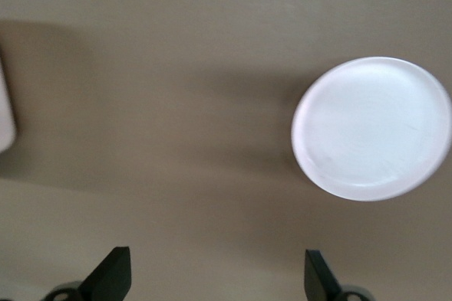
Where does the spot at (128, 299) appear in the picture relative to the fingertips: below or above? Below
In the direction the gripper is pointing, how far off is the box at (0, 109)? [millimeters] 277 mm
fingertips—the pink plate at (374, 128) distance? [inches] 11.6 in
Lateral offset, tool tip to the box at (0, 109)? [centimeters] Left by 33.3 cm
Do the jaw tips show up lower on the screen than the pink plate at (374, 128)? Yes
